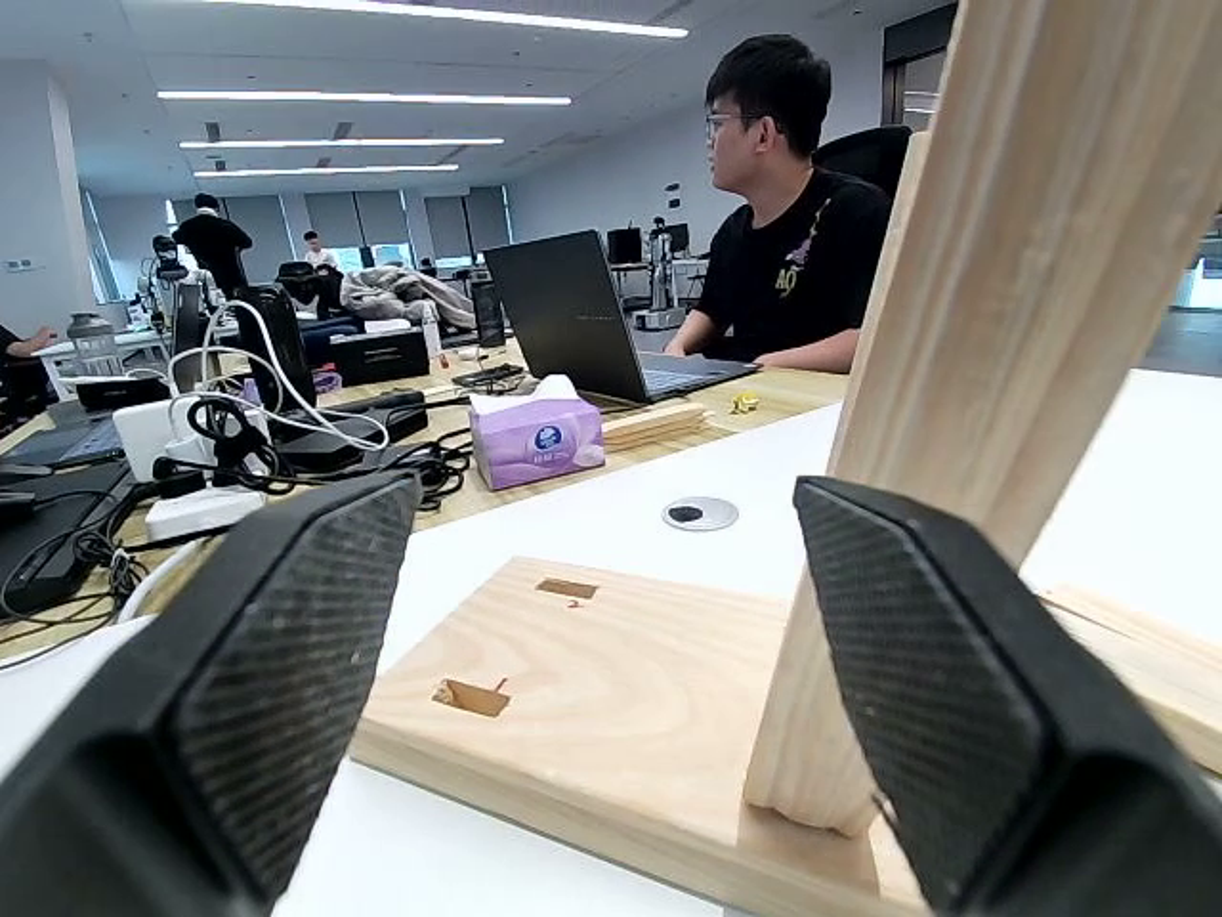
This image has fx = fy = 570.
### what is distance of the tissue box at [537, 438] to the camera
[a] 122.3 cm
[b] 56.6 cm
[b]

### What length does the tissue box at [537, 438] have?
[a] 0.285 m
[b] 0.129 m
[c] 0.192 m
[b]

